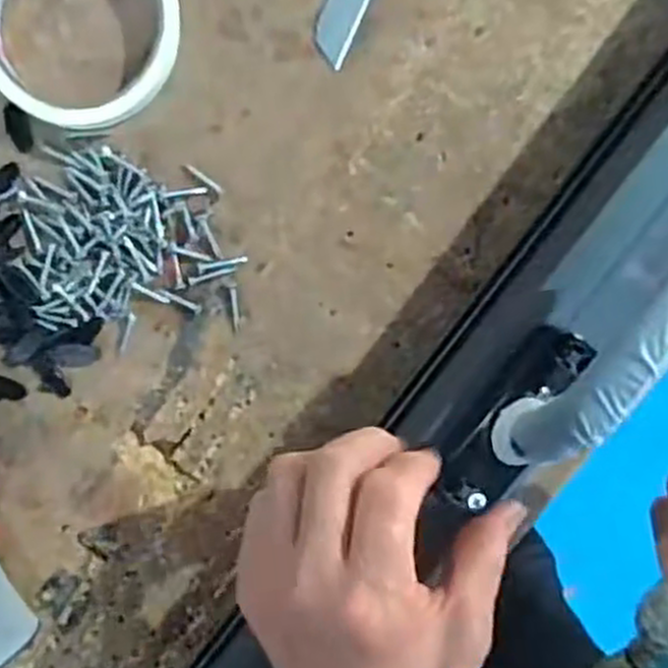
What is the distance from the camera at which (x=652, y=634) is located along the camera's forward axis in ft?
1.210

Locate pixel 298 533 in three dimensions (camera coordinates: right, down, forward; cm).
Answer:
(-1.5, 7.7, 30.7)

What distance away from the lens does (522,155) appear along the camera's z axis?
0.417 m

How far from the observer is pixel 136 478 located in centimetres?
40.5

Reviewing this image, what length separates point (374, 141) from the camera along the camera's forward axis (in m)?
0.403

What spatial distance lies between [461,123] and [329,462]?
190 millimetres

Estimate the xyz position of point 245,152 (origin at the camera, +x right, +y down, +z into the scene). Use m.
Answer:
(-0.045, -0.089, 0.393)

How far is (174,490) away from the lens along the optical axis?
41.1 centimetres

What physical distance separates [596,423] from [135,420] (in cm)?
21.8

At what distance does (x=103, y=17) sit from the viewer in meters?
0.374

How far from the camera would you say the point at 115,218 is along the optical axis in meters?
0.379

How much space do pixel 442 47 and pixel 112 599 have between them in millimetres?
325

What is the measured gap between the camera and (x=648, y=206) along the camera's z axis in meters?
0.360

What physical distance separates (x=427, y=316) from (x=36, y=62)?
0.231 m

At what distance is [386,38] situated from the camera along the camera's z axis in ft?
1.307

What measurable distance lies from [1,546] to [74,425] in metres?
0.074

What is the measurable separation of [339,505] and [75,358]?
0.166 m

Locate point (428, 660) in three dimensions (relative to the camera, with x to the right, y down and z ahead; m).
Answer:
(0.034, 0.120, 0.298)
